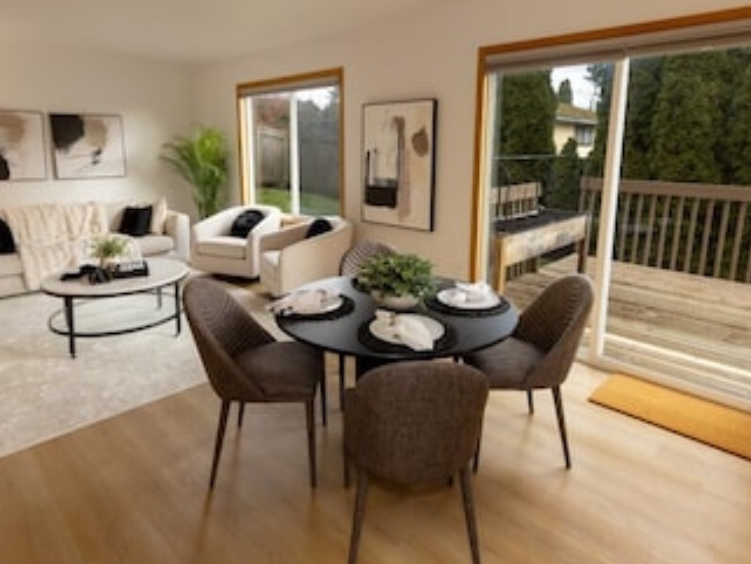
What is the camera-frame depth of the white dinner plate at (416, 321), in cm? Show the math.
Edges: (373, 319), (439, 339)
Real size across the line of sight ≈ 26.5 cm
Apparent size = √((439 - 373)² + (339 - 319)²) = 69 px
Focal length ≈ 500 px
Distance from the camera = focal length · real size / apparent size = 500 · 26.5 / 69 = 192.0 cm
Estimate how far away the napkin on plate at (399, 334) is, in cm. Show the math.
Edges: (374, 321), (434, 344)
Real size across the line of sight ≈ 23.8 cm
Apparent size = √((434 - 374)² + (344 - 321)²) = 64 px
Distance from the camera = focal length · real size / apparent size = 500 · 23.8 / 64 = 185.9 cm
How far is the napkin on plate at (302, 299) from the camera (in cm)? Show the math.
Edges: (274, 301), (341, 301)
Real size across the line of sight ≈ 29.0 cm
Apparent size = 341 - 274 = 67 px
Distance from the camera = focal length · real size / apparent size = 500 · 29.0 / 67 = 216.4 cm
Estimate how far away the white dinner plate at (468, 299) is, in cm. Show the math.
Edges: (435, 298), (500, 298)
Real size across the line of sight ≈ 29.4 cm
Apparent size = 500 - 435 = 65 px
Distance from the camera = focal length · real size / apparent size = 500 · 29.4 / 65 = 226.2 cm
